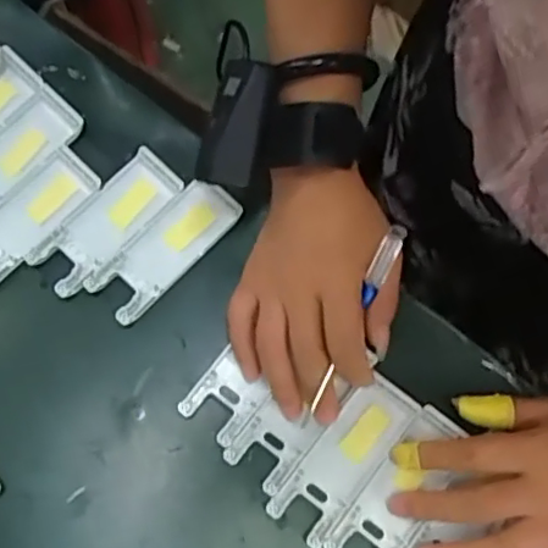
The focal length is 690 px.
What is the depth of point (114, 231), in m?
0.440
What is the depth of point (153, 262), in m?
0.434
